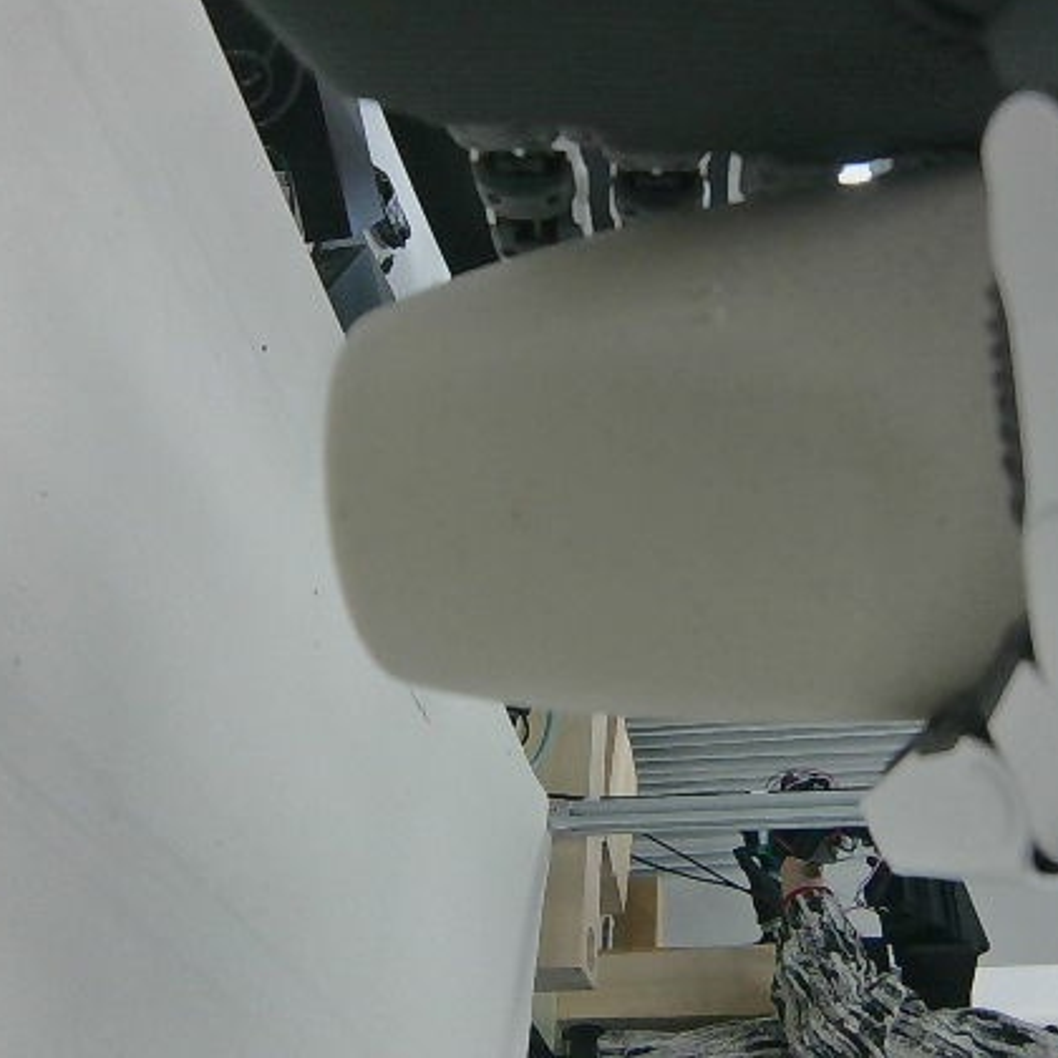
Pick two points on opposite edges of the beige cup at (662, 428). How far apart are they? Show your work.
True span ≈ 5.0 cm
Opposite edges: (642, 228), (693, 722)
Span in the image = √((693 - 642)² + (722 - 228)²) = 497 px
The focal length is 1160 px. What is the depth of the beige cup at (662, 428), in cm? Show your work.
Distance = focal length · true span / span in the image = 1160 · 5.0 / 497 = 11.7 cm
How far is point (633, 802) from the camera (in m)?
1.299
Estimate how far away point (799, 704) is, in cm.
11.0
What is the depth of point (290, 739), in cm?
66.9
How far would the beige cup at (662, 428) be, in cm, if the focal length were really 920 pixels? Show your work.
Distance = focal length · true span / span in the image = 920 · 5.0 / 497 = 9.3 cm
